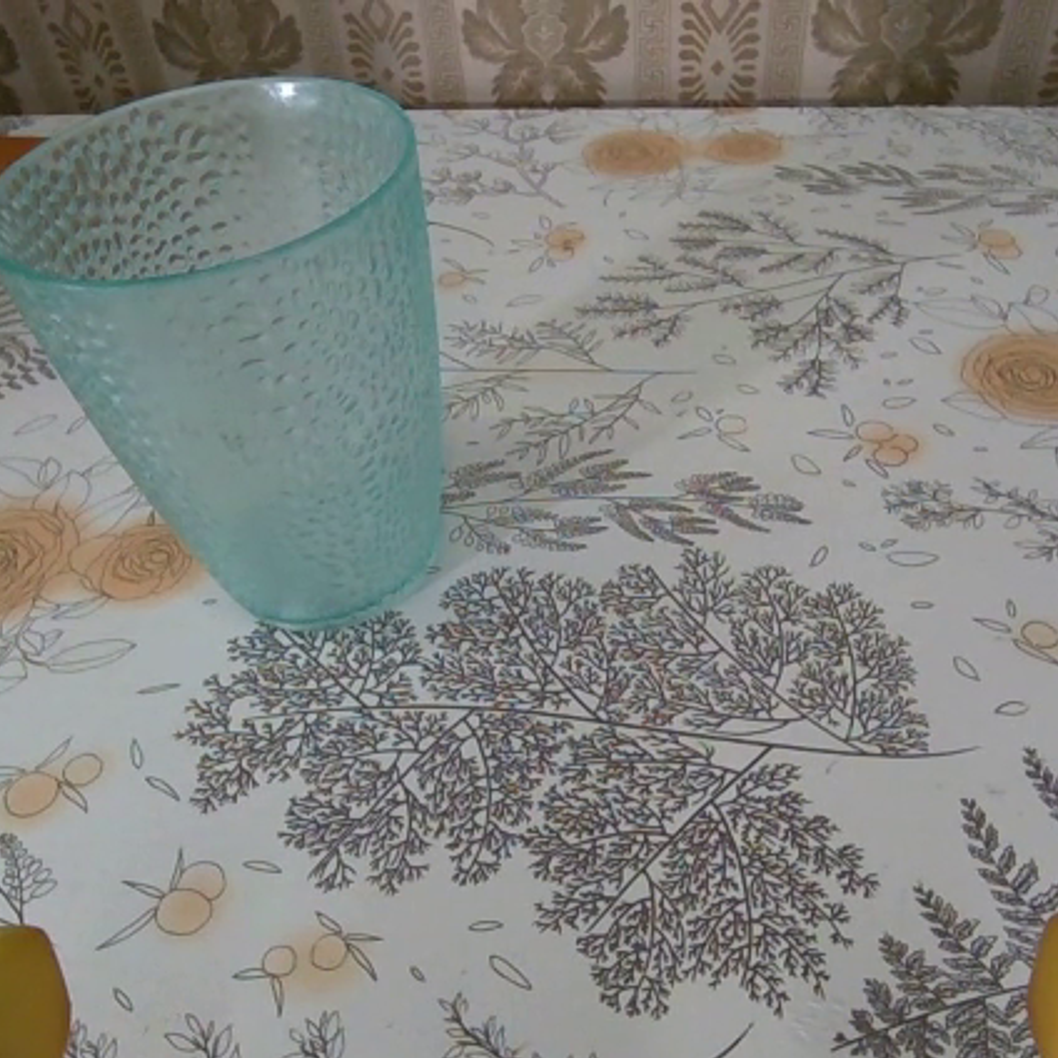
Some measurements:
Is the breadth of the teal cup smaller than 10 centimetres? yes
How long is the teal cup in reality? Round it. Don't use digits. eleven centimetres
